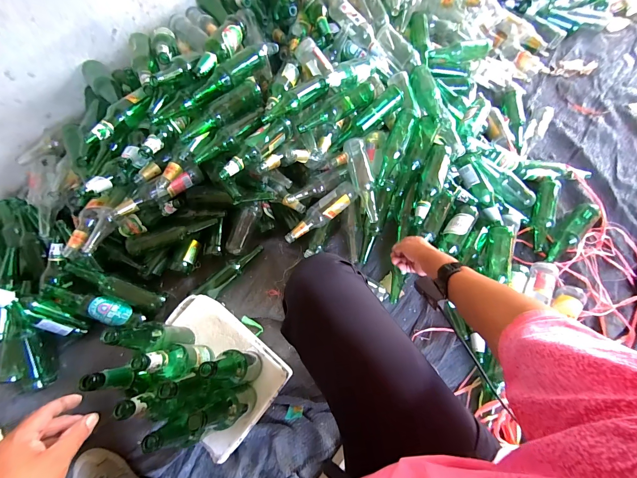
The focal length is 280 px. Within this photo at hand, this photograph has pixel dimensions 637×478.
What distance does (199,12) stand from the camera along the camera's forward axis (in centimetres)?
93.2

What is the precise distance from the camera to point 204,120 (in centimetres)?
78.1

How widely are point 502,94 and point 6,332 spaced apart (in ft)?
5.955

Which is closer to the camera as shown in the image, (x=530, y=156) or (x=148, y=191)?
(x=148, y=191)

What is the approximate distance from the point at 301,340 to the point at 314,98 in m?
0.701

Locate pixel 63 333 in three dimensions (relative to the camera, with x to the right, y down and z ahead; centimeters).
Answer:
(-67.4, 25.1, 74.3)

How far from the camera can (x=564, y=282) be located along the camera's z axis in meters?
0.868

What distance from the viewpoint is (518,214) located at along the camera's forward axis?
2.999 ft

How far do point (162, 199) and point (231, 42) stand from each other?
49.4cm

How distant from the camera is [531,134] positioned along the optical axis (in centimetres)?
107.5

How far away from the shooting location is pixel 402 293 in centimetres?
86.8

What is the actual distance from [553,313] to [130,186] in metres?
0.974

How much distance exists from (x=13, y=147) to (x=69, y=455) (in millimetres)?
1051

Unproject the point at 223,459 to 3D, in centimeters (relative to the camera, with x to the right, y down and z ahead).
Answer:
(-20.8, 47.9, 61.2)

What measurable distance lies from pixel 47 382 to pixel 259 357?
0.579m

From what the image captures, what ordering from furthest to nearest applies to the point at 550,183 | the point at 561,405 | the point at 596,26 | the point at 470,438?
the point at 596,26 > the point at 550,183 > the point at 470,438 > the point at 561,405

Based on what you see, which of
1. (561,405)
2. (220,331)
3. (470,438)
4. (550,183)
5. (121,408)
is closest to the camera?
(561,405)

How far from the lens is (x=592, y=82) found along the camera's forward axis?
1.217 m

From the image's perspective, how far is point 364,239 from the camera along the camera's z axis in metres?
0.882

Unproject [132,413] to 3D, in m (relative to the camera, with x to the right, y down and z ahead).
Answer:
(-0.296, 0.278, 0.449)

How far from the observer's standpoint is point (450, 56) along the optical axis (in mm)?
1061

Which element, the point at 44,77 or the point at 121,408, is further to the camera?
the point at 44,77

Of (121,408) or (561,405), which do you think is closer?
(561,405)
